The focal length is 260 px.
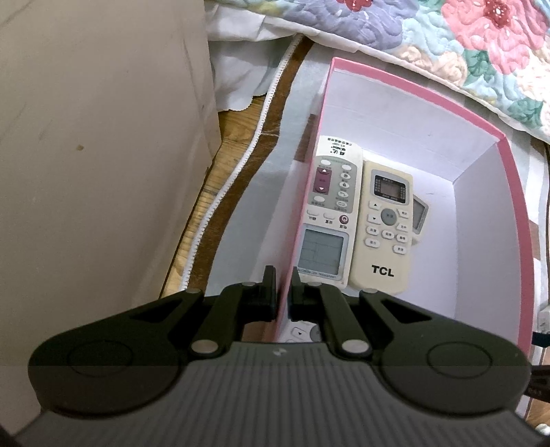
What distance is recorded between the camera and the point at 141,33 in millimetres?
87

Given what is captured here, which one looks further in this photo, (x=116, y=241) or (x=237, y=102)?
(x=237, y=102)

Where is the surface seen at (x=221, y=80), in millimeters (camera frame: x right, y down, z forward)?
(-57, -145, 246)

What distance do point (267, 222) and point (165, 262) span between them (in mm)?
101

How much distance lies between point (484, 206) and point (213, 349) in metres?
0.295

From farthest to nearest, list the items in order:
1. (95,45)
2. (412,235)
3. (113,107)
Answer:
(412,235), (113,107), (95,45)

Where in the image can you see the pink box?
(512, 206)

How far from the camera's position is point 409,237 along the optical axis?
0.214m

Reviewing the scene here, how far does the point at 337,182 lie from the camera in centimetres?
22.3

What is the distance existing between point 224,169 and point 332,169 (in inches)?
4.41

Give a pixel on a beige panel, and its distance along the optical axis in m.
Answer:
[96,154], 0.093 m

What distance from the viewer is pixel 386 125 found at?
0.237 m

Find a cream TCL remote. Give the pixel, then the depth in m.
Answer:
(384, 230), 0.213 m

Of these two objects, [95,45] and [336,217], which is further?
[336,217]

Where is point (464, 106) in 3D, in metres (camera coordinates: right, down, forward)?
(0.270, -0.157, 0.269)

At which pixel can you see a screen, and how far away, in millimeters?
[322, 251], 200 millimeters

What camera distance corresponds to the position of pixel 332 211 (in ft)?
0.697

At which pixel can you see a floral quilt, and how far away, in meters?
(446, 37), 0.191 meters

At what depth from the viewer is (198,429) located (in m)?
0.034

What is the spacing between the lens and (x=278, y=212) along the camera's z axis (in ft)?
0.809

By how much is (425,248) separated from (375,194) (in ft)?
0.303

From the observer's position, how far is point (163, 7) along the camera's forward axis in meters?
0.091
